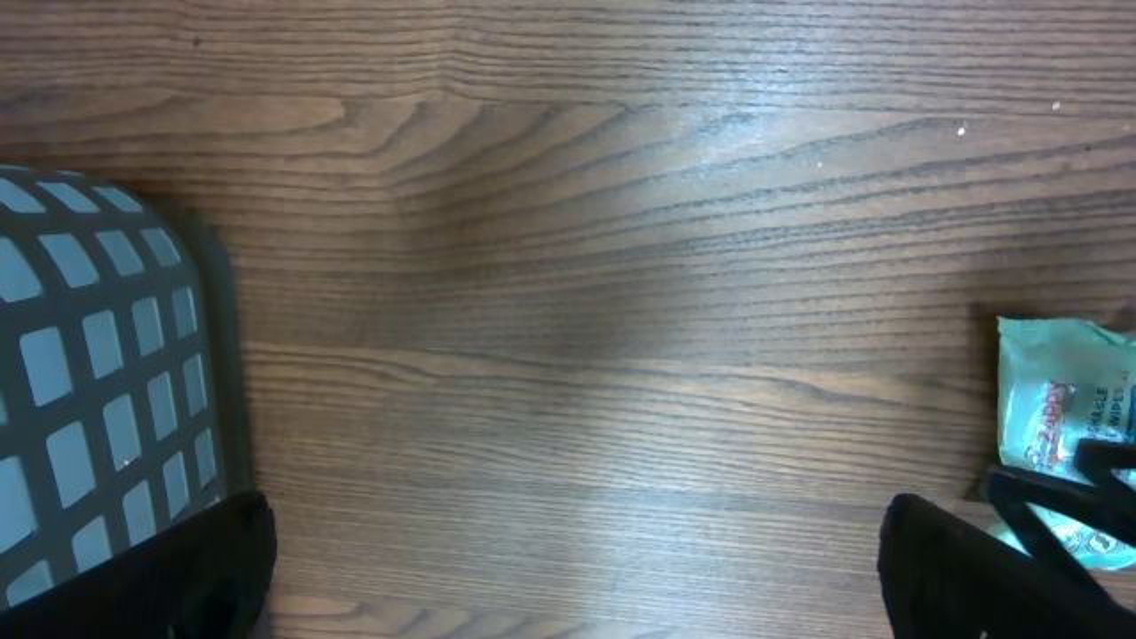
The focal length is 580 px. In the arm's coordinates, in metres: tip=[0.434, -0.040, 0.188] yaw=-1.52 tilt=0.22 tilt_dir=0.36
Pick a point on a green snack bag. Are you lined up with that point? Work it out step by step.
Green snack bag: at (1067, 362)
Where the gripper would land: (595, 295)
Gap right in the picture ≈ 0.209 m
Gap up in the picture ≈ -0.021 m
Picture right, in the arm's axes = (cos(yaw), sin(yaw)) = (cos(-1.52), sin(-1.52)) = (0.051, -0.999)
Picture up, in the arm's axes = (-sin(yaw), cos(yaw)) = (0.999, 0.051)
Move = gap right × picture right + gap up × picture up = 0.209 × (0.051, -0.999) + (-0.021) × (0.999, 0.051) = (-0.010, -0.210) m
Goal = tip + move = (0.434, -0.040) + (-0.010, -0.210) = (0.424, -0.250) m
Distance to move = √((-0.010)² + (-0.210)²) = 0.210 m
Lined up (within 0.02 m)? 0.210 ≥ 0.02, so no
